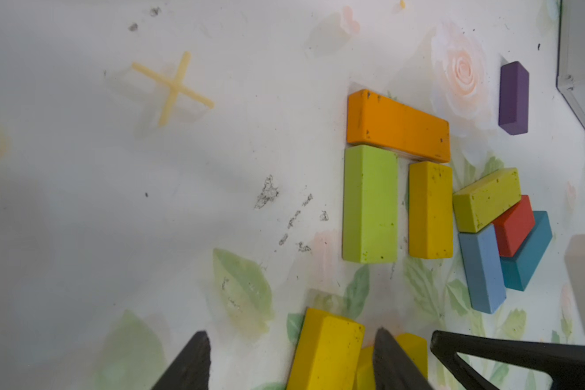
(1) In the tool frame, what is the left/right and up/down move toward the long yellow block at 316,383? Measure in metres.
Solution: right 0.010 m / down 0.052 m
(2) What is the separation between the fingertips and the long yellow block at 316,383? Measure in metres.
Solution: 0.057 m
